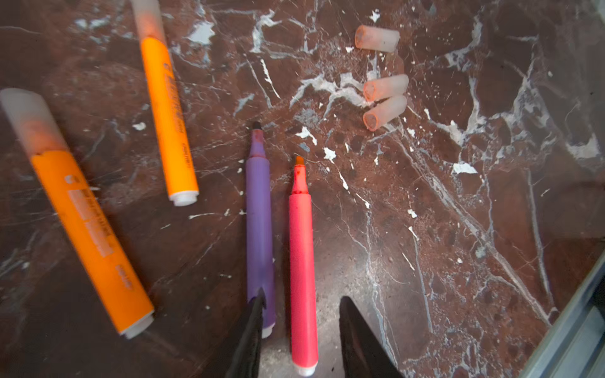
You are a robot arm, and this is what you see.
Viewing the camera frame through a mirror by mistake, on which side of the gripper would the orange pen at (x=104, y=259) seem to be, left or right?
right
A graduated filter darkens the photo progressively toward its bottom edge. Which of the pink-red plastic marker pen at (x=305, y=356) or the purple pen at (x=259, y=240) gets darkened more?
the pink-red plastic marker pen
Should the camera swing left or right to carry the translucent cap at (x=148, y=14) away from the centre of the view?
right
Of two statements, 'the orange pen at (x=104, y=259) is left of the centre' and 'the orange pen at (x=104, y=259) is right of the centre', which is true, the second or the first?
the first
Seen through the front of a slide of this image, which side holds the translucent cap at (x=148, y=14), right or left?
left
